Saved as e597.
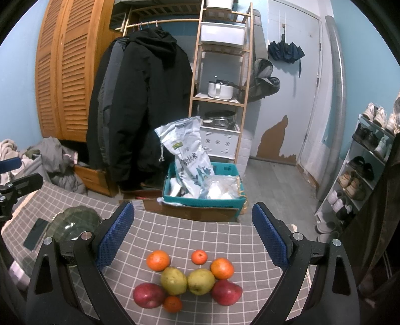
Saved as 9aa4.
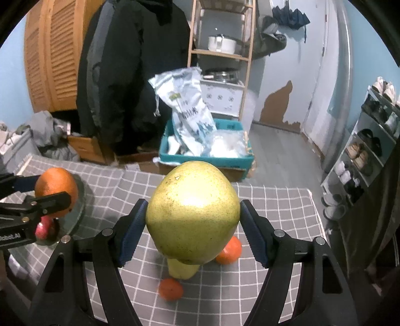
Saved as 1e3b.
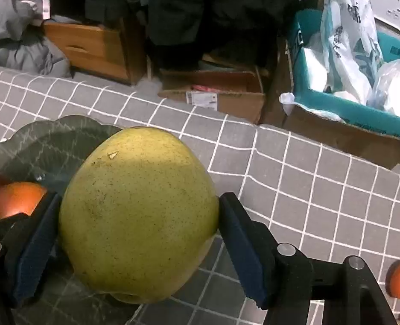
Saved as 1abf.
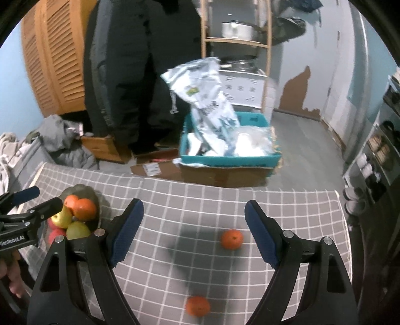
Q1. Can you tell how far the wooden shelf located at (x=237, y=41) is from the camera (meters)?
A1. 0.485 m

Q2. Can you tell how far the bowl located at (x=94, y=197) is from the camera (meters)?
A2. 0.338 m

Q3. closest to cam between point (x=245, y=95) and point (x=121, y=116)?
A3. point (x=121, y=116)

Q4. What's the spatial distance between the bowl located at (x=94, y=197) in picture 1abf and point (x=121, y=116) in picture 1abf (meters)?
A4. 0.323 m

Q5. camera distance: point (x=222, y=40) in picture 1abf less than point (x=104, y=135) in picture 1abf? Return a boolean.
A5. true

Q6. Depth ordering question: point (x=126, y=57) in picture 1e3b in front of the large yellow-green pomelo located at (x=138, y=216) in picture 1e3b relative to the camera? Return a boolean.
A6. false

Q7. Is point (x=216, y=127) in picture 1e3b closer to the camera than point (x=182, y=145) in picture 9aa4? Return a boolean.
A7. true

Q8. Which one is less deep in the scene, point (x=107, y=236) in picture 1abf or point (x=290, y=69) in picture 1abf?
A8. point (x=107, y=236) in picture 1abf

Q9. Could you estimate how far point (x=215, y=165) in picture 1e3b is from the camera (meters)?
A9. 0.274 m

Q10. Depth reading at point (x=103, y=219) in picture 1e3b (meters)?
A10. 0.083 m

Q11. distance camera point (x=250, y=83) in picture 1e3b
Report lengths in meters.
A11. 0.670 m

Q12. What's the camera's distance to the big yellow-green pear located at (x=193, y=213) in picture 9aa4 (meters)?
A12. 0.083 m

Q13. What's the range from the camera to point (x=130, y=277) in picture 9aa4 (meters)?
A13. 0.224 m

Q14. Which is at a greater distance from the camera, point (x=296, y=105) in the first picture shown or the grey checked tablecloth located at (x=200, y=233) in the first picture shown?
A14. point (x=296, y=105) in the first picture shown

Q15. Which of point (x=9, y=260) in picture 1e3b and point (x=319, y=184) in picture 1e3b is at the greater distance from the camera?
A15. point (x=319, y=184) in picture 1e3b

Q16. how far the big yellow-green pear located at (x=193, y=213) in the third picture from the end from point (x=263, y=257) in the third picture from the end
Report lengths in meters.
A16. 0.046 m

